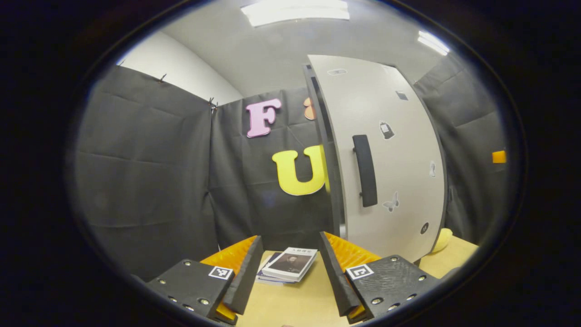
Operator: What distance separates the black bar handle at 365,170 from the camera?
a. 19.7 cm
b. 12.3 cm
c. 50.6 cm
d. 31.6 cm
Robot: d
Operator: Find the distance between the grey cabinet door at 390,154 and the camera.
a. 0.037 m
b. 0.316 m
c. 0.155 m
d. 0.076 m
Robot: b
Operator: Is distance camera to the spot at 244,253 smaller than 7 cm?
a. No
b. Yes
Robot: a
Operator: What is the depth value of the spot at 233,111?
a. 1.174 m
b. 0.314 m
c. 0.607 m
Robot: a
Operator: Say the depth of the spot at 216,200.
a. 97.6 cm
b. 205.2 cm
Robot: a
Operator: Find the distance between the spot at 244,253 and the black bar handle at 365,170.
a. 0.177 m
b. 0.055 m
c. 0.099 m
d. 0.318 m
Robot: d
